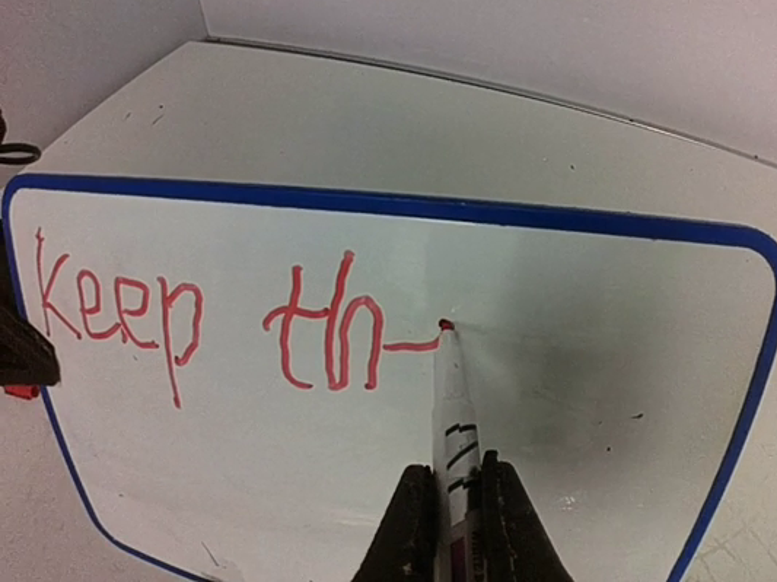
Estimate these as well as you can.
the board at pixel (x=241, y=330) forward offset from the fingertips along the approach axis (inches) ... 2.4
left or right from the gripper to the board ... left
finger alignment to the marker (inches) ... left 0.1; up 0.3
